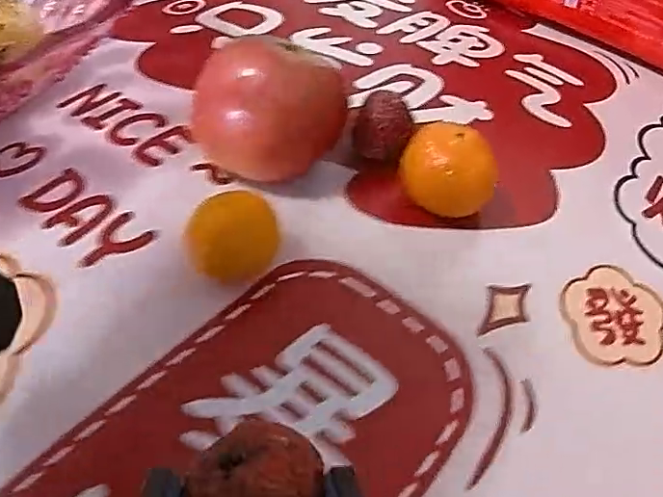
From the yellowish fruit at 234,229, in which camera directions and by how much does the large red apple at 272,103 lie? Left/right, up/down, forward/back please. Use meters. Right 0.014 metres, up 0.053 metres and forward 0.012 metres
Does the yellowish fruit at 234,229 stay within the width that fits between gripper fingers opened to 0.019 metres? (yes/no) No
